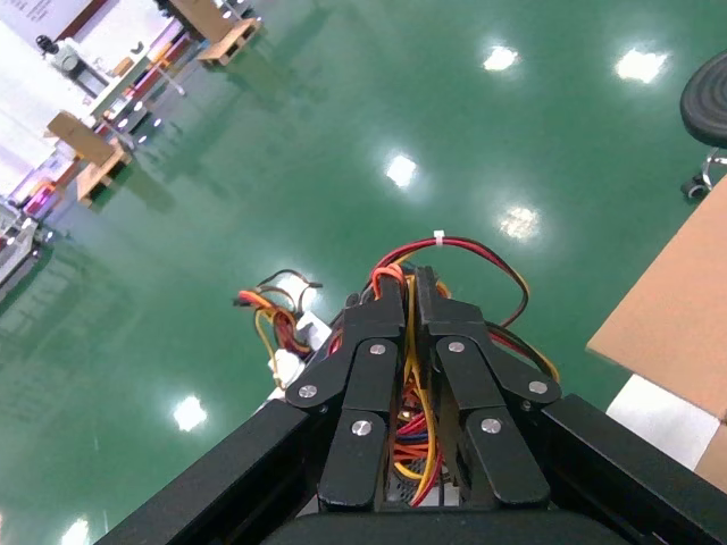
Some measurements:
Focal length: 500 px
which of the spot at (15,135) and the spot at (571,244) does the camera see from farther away the spot at (15,135)
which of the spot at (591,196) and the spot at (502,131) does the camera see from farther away the spot at (502,131)
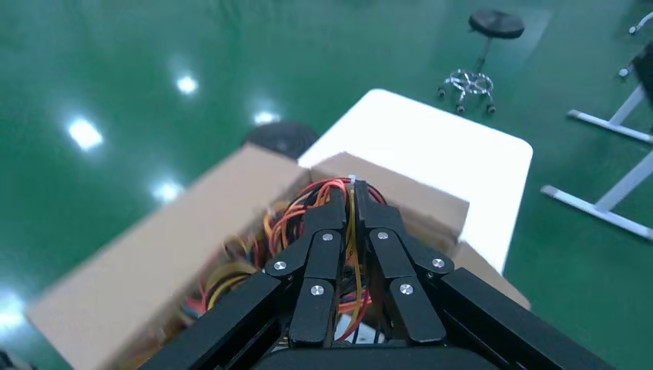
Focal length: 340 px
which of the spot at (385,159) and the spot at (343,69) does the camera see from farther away the spot at (343,69)
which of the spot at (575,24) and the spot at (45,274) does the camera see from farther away the spot at (575,24)
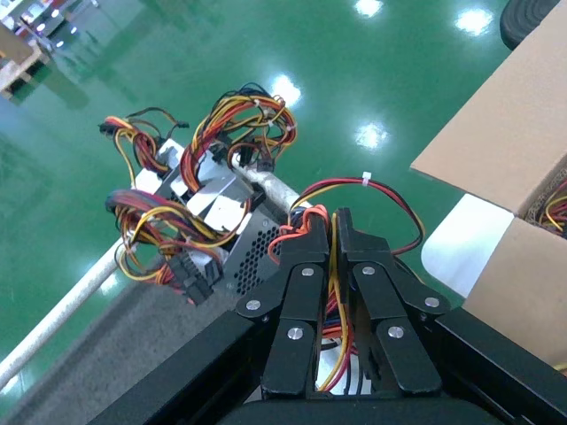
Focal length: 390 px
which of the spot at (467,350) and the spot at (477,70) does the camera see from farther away the spot at (477,70)
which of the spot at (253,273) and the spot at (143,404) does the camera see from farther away the spot at (253,273)
